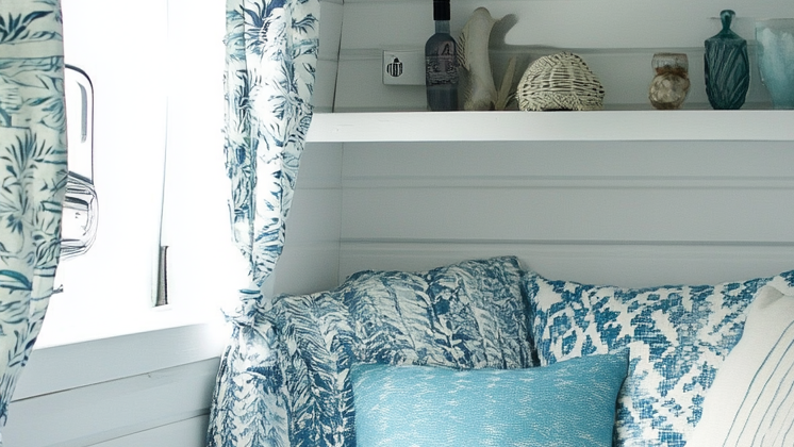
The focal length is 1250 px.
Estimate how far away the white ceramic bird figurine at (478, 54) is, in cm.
282.2
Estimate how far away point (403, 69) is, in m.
2.977
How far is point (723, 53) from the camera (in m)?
2.635
